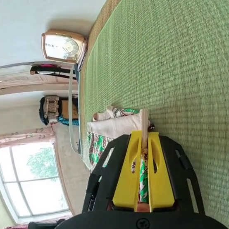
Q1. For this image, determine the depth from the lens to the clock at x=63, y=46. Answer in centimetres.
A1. 75.6 cm

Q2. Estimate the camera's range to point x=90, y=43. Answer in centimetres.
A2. 64.5 cm

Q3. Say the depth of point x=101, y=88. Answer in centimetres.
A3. 39.8 cm

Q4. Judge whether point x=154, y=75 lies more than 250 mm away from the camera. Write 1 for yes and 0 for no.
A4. 0

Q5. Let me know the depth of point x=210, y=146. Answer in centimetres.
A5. 7.8 cm

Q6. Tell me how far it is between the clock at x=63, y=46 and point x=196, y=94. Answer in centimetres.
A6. 93.8 cm

